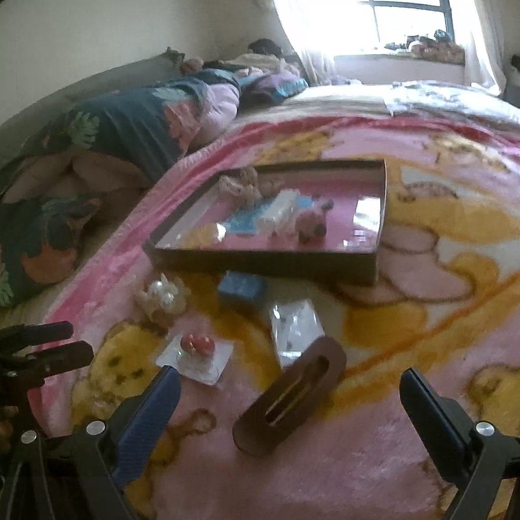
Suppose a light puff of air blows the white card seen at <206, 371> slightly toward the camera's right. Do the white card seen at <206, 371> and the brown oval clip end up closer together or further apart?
closer together
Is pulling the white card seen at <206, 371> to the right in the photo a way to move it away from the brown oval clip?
no
